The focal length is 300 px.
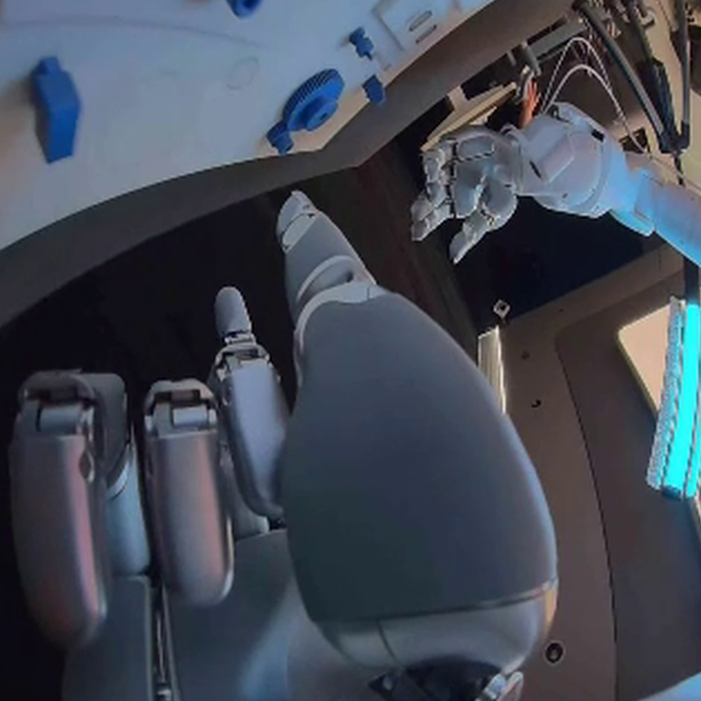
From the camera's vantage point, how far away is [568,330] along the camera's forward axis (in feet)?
7.25

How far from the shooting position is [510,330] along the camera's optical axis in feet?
8.88

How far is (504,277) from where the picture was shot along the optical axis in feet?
8.90

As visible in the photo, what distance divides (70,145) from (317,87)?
0.632 ft

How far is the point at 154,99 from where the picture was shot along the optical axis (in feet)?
0.36

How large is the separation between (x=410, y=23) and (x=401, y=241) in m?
1.52

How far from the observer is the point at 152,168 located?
0.15m

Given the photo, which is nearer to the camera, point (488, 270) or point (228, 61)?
point (228, 61)

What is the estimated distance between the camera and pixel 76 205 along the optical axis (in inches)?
4.70

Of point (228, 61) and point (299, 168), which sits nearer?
point (228, 61)

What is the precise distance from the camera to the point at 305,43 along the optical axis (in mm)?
159

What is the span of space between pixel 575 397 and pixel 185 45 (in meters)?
2.32

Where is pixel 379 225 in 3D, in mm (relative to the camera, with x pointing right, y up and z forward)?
(150, 496, 1444)

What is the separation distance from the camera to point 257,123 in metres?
0.21

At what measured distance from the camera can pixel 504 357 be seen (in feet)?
8.11

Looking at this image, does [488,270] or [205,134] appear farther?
[488,270]

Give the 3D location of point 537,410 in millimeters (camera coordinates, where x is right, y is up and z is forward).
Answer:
(1295, -325, 1846)

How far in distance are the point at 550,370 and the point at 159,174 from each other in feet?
8.24

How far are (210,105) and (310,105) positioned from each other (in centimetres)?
9.8

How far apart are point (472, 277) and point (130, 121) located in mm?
3011

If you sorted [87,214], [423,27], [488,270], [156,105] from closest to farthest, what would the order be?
1. [156,105]
2. [87,214]
3. [423,27]
4. [488,270]

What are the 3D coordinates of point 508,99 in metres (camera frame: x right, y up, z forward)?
(0.835, 1.015, 1.224)

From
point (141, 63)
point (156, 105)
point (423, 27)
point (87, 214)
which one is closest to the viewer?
point (141, 63)
